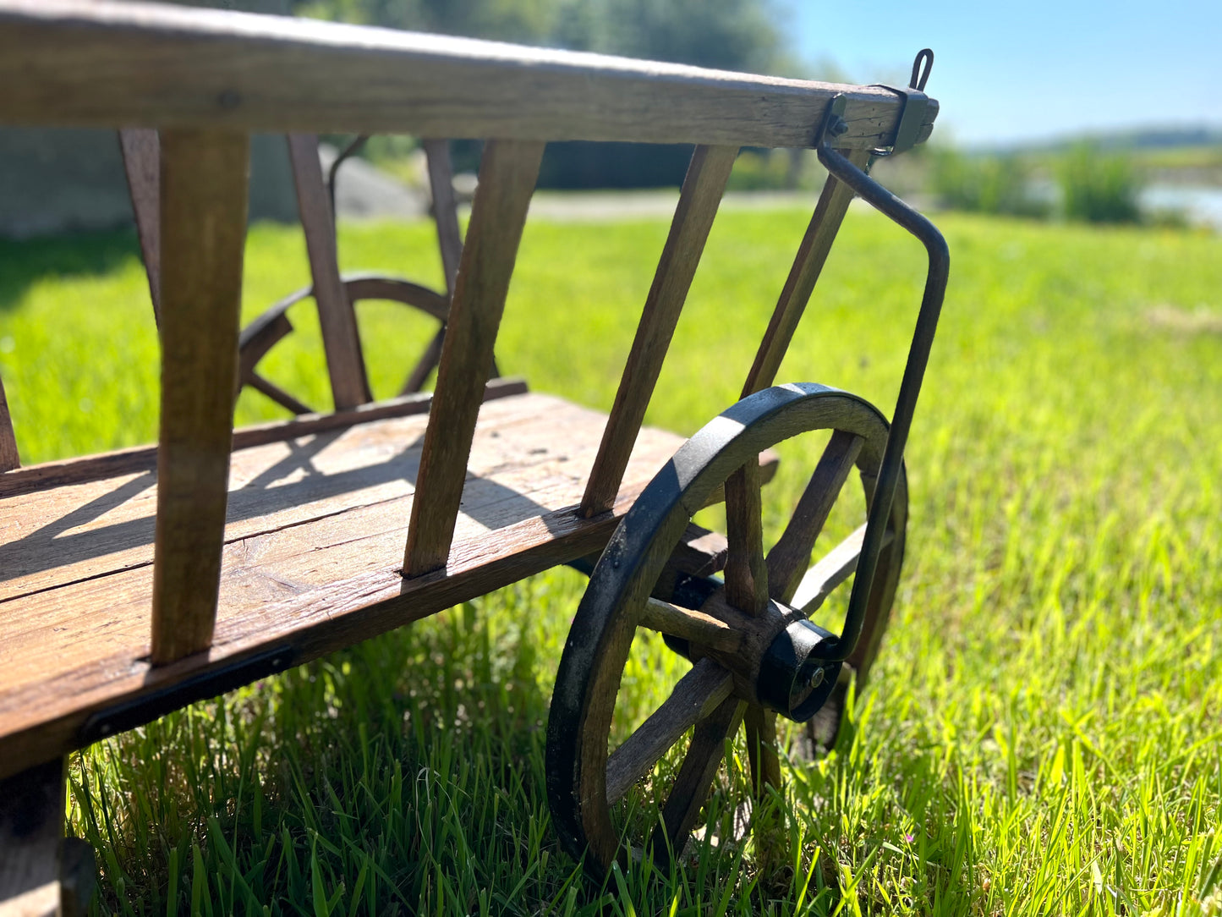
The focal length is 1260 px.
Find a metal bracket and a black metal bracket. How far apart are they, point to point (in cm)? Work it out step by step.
Metal bracket: at (184, 694), depth ≈ 74.3 cm
Black metal bracket: at (909, 370), depth ≈ 86.8 cm
Gap across the image ≈ 49.8 cm
Depth gap = 86.8 − 74.3 = 12.5 cm
Total distance = √(gap across the image² + depth gap²) = √(49.8² + 12.5²) = 51.3 cm
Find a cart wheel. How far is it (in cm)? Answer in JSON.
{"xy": [713, 626], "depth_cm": 92.6}
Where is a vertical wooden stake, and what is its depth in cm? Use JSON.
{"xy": [195, 378], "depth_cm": 66.5}
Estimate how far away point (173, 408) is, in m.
0.664
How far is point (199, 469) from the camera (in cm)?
68.4
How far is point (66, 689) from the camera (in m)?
0.715
